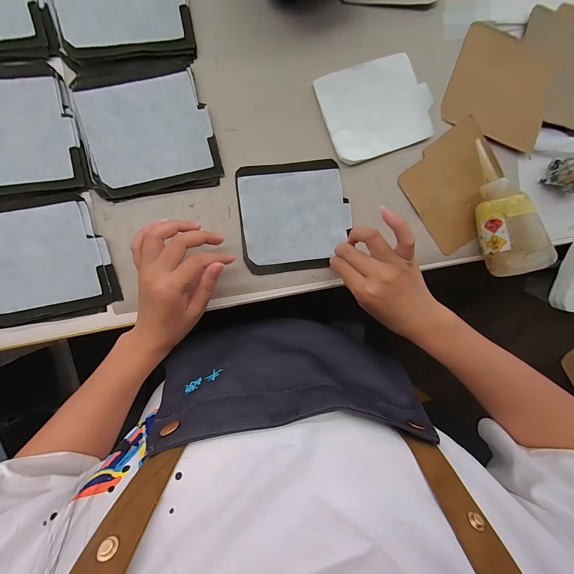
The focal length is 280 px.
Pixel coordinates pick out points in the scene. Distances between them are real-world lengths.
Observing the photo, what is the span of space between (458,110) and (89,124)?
0.45 m

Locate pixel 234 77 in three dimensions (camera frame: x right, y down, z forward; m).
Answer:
(-0.063, -0.250, 0.337)

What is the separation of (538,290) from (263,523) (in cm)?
56.1

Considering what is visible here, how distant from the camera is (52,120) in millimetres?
308

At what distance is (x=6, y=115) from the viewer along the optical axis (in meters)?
0.30

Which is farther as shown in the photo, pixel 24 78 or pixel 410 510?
pixel 24 78

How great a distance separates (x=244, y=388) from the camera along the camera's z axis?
24.3 centimetres

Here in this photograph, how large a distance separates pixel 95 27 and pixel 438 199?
442 millimetres

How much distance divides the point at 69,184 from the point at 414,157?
414 mm

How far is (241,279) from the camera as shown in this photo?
348 mm

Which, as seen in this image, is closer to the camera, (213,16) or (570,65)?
(213,16)

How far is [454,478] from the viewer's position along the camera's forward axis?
0.21 meters

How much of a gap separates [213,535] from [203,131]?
0.37 m

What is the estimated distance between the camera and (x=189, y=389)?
0.853 ft

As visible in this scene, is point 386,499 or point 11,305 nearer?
point 386,499

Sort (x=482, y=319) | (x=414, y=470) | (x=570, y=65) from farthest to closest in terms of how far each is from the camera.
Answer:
1. (x=482, y=319)
2. (x=570, y=65)
3. (x=414, y=470)

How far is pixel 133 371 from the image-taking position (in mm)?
301

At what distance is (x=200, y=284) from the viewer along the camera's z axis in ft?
0.96

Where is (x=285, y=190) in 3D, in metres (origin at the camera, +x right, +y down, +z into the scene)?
(-0.002, -0.118, 0.346)

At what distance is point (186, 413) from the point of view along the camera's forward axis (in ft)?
0.75

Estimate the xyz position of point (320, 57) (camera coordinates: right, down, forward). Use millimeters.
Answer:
(40, -278, 341)

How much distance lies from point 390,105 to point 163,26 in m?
0.28

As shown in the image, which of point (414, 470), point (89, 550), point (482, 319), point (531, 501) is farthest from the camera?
point (482, 319)
